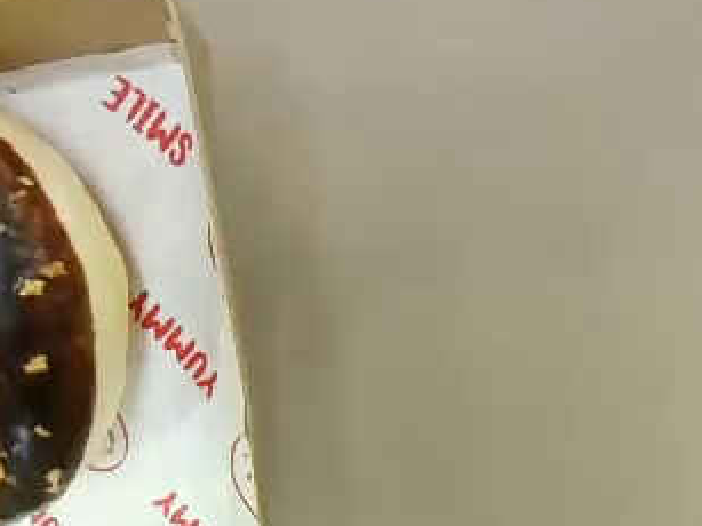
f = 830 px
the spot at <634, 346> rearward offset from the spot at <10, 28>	0.15 m.
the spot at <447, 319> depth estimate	0.29 m.
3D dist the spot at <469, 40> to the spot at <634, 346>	0.12 m.
